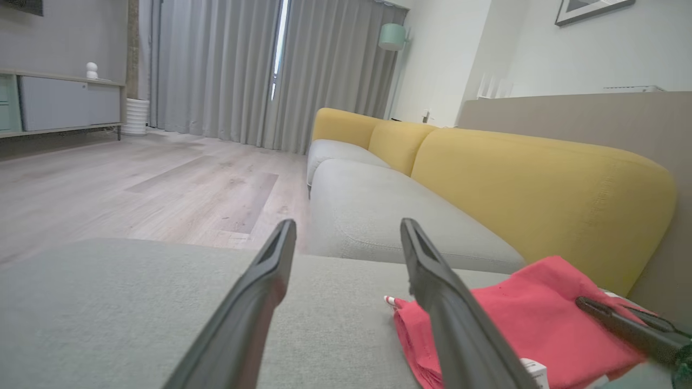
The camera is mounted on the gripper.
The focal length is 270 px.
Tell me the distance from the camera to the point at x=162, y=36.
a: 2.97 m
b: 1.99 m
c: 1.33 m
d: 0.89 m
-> a
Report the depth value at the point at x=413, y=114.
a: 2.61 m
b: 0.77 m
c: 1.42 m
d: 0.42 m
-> a
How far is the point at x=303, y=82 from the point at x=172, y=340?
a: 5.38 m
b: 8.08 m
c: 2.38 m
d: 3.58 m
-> d
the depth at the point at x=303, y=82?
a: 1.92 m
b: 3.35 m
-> b
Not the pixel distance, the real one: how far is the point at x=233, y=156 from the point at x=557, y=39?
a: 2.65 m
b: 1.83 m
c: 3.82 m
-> a
